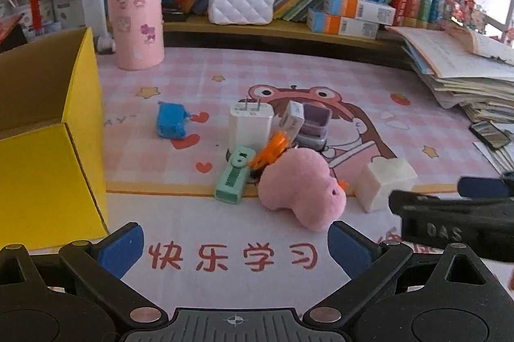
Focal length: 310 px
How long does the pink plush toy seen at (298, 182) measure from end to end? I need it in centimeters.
About 7.5 cm, I think.

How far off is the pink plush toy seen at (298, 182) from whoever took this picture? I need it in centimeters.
Depth: 24.5 cm.

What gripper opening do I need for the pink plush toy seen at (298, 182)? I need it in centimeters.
The pink plush toy seen at (298, 182): about 5.3 cm.

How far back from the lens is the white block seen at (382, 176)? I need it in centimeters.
25.6 cm from the camera.

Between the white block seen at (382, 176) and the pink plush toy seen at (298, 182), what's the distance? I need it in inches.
Around 3.3 in.

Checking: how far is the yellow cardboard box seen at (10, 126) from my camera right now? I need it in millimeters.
Somewhere near 338 mm.

